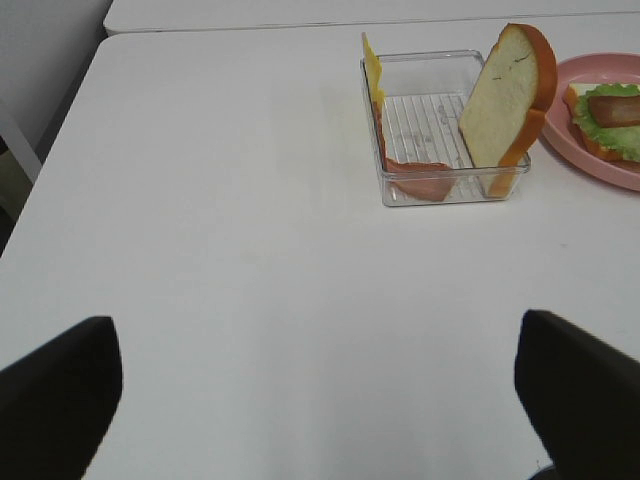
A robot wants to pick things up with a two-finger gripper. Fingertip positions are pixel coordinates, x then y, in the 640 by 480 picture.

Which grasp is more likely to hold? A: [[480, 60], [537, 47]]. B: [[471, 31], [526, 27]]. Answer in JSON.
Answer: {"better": "A", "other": "misses"}

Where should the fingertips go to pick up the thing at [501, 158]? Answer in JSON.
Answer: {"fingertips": [[364, 147], [388, 148]]}

